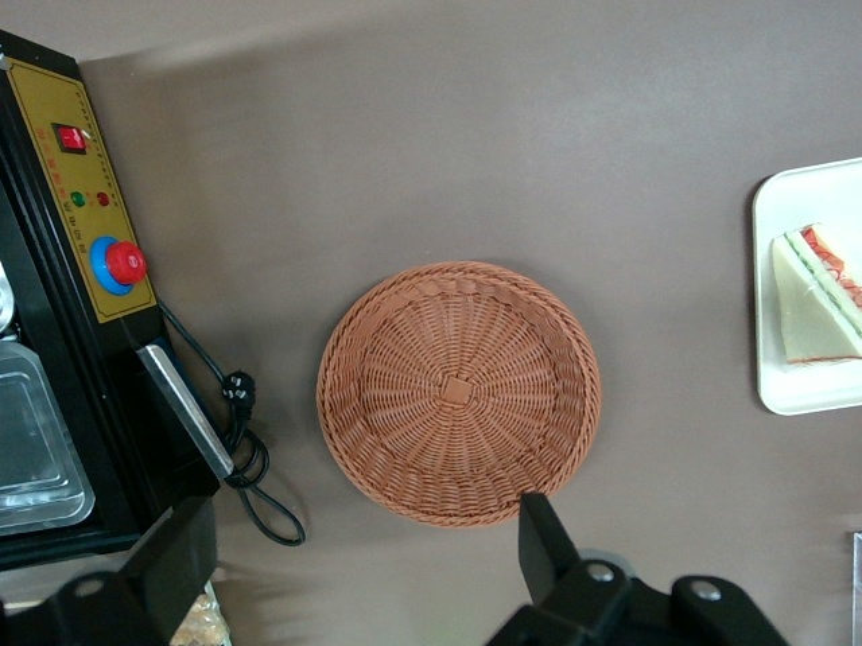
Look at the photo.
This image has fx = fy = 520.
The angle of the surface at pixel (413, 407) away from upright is 89 deg.
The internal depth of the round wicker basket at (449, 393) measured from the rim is 0.043 metres.
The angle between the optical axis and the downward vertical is 13 deg.
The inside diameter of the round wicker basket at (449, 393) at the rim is 0.273 metres.
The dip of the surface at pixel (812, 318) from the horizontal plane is 85 deg.
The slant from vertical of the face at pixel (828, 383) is 88 deg.
